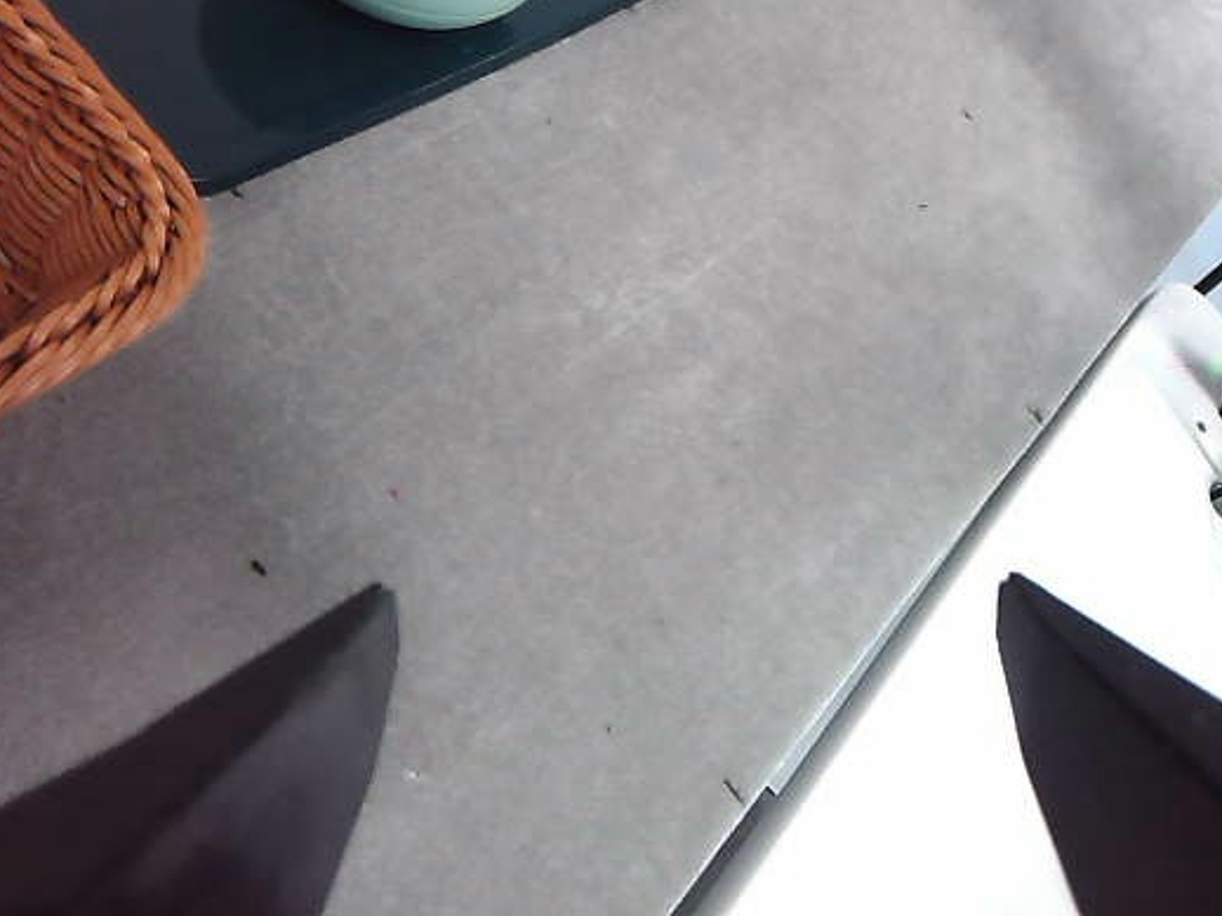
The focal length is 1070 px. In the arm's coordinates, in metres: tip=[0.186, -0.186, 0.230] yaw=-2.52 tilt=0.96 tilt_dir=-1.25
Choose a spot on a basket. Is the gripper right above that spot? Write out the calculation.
Basket: at (67, 222)
Spot straight below the gripper: (399, 837)
Offset right in the picture ≈ -0.114 m
Offset up in the picture ≈ 0.137 m
Picture right, in the arm's axes = (cos(yaw), sin(yaw)) = (cos(-2.52), sin(-2.52)) = (-0.813, -0.582)
Picture up, in the arm's axes = (-sin(yaw), cos(yaw)) = (0.582, -0.813)
Move = offset right * picture right + offset up * picture up = -0.114 * (-0.813, -0.582) + 0.137 * (0.582, -0.813) = (0.172, -0.045) m
New position = tip + move = (0.186, -0.186) + (0.172, -0.045) = (0.358, -0.231) m
Distance to move = sqrt(0.172^2 + (-0.045)^2) = 0.178 m
Lined up (within 0.02 m)? 0.178 >= 0.02, so no
